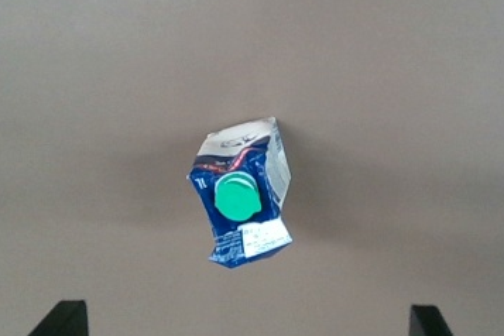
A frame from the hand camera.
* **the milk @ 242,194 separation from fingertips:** 23 cm.
